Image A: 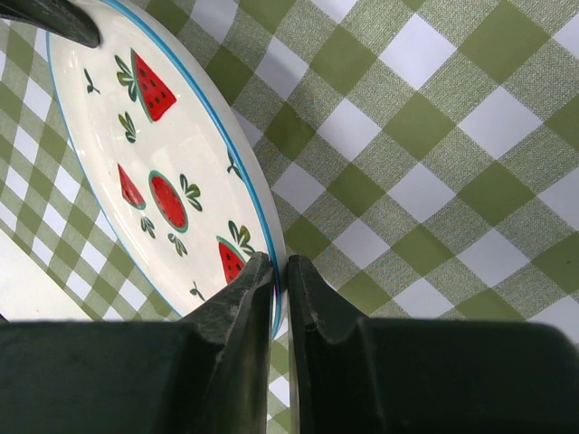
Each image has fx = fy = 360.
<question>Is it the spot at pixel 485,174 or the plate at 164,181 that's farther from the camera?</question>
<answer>In terms of distance to the camera, between the spot at pixel 485,174 and the plate at 164,181 the larger belongs to the plate at 164,181.</answer>
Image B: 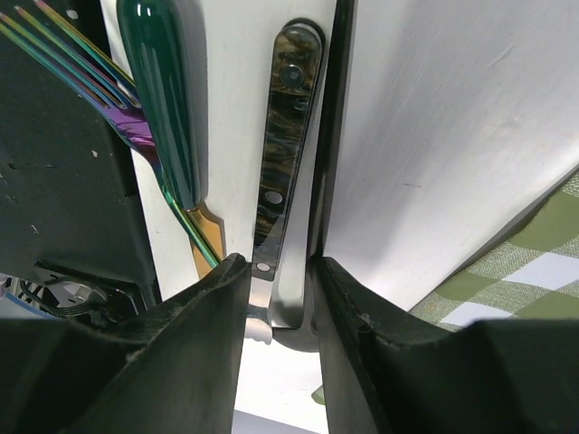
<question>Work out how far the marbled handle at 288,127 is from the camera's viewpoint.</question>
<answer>Measured from the camera, the marbled handle at 288,127 is 10.6 centimetres away.</answer>
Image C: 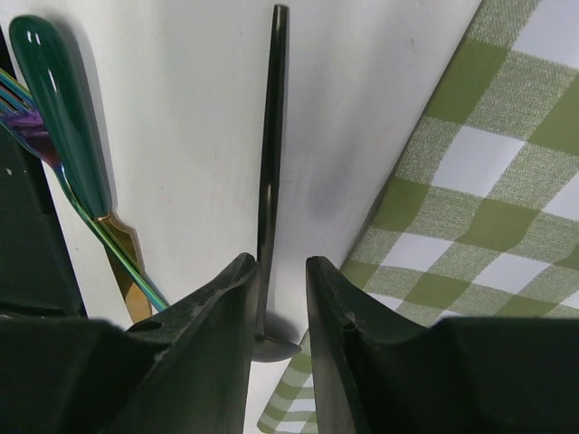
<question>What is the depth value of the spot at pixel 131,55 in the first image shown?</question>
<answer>From the lens, the spot at pixel 131,55 in the first image shown is about 16.3 centimetres away.</answer>
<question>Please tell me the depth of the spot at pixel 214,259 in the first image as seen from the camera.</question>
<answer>The depth at the spot at pixel 214,259 in the first image is 20.6 centimetres.</answer>
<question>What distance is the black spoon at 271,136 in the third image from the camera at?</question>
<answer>The estimated depth of the black spoon at 271,136 in the third image from the camera is 12.7 centimetres.</answer>
